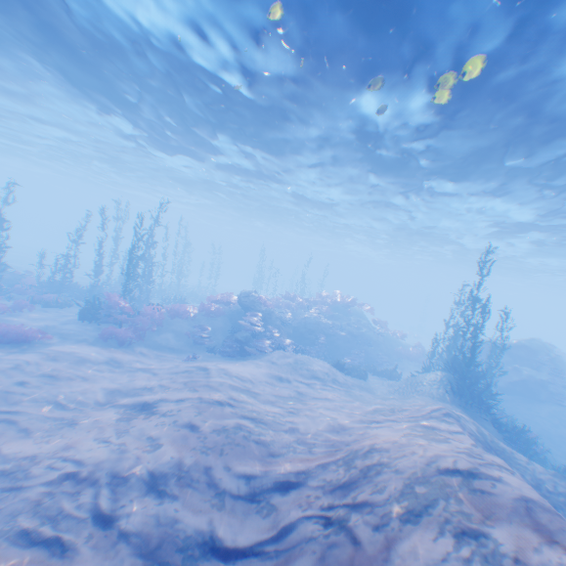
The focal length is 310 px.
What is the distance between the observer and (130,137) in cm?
2376

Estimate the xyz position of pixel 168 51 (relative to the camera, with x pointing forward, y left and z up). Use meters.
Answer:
(12.12, 4.35, 8.82)

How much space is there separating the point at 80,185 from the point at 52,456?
67236 millimetres

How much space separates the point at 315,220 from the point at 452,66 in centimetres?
3101

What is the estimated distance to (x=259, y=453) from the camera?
23.8 ft

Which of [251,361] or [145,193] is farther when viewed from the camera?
[145,193]

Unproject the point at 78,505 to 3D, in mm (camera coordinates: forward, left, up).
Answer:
(5431, 3591, -3925)

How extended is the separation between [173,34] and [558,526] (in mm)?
15594

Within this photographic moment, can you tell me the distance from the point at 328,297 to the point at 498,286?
62386 millimetres

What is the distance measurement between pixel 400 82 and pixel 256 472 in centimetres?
1257

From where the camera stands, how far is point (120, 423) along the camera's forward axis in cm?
814

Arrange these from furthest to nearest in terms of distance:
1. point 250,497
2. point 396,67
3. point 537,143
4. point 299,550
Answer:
point 537,143
point 396,67
point 250,497
point 299,550

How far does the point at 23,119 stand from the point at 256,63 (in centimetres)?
2491

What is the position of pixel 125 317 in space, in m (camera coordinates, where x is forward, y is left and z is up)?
(17.50, 8.80, -1.93)

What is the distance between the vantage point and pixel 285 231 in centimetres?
5859

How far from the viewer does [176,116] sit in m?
18.0

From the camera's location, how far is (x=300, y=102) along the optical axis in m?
13.5

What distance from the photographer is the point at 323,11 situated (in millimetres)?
8718

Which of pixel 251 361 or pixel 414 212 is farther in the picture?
pixel 414 212

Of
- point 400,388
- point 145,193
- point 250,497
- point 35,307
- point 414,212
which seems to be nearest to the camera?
point 250,497

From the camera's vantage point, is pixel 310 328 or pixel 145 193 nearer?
pixel 310 328

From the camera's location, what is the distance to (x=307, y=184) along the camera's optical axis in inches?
997

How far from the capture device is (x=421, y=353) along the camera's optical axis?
27.5 metres
